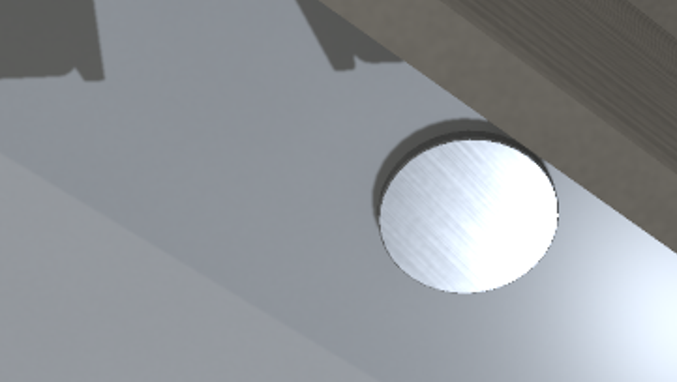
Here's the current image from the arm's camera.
From the lens, the coin located at x=467, y=212 is about 5.2 inches away.
The image puts pixel x=267, y=184 at a depth of 5.2 inches.
Straight-line distance, the coin located at x=467, y=212 to pixel x=306, y=298: 0.9 inches.
Pixel x=21, y=19 lies at roughly 4.9 inches from the camera.
